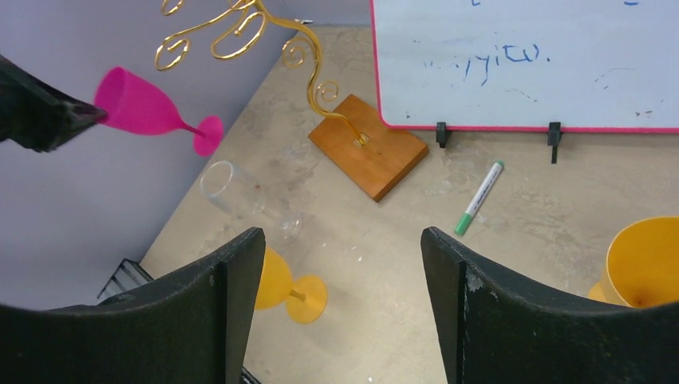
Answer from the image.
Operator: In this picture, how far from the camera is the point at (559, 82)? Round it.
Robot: 0.43 m
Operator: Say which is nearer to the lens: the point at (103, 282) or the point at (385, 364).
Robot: the point at (385, 364)
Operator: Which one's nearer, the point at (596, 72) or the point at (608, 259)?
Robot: the point at (608, 259)
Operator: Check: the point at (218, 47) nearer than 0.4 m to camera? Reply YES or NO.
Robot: NO
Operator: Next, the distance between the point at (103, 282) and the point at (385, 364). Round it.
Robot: 0.66 m
